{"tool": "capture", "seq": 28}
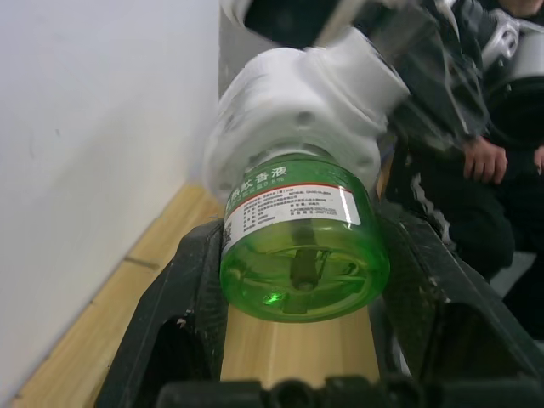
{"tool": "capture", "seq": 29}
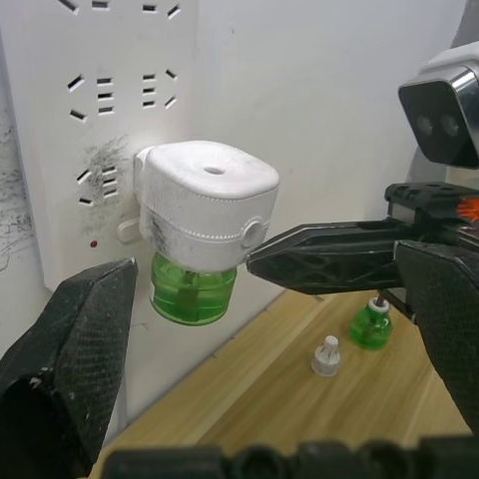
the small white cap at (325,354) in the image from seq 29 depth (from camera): 40.9 centimetres.
